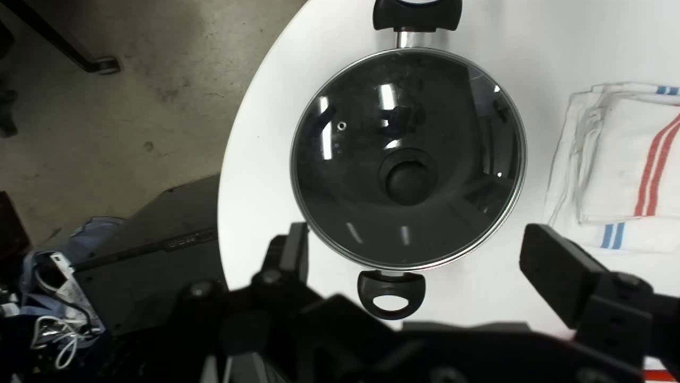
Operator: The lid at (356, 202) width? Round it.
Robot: 25 cm.
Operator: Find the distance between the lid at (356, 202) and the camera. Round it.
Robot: 45 cm.
